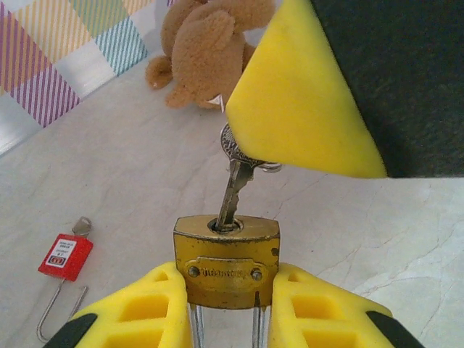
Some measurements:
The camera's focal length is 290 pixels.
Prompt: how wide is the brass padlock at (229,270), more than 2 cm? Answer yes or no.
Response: yes

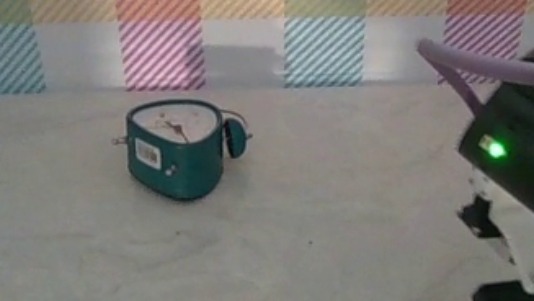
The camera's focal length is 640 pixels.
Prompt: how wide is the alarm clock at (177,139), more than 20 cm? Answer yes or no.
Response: no

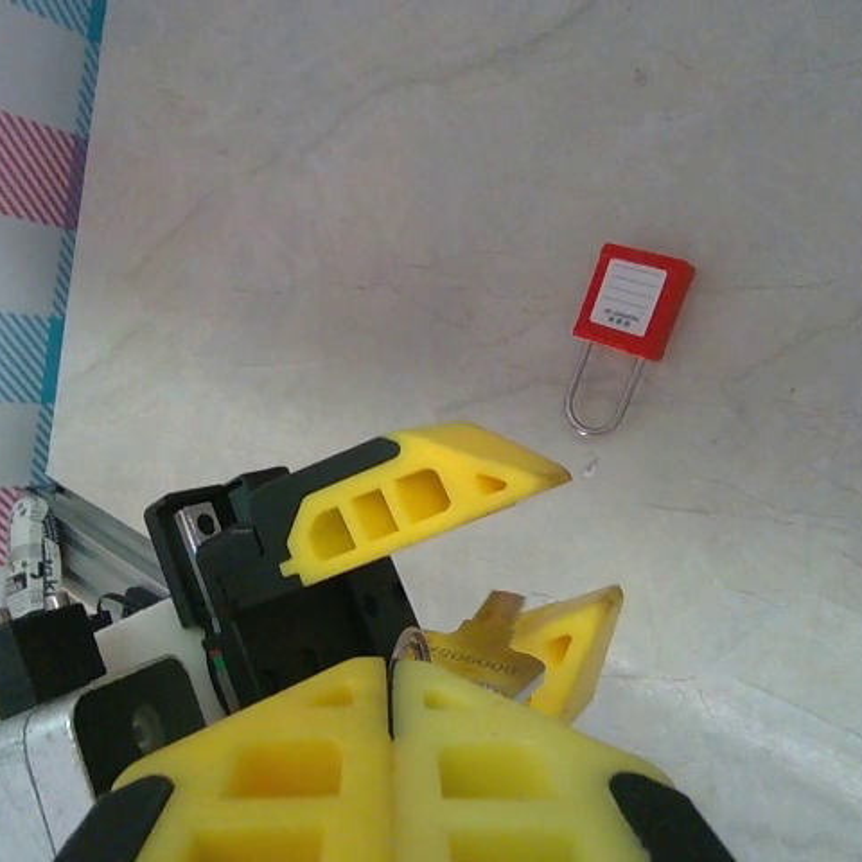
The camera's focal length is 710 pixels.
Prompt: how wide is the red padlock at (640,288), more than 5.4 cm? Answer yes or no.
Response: no

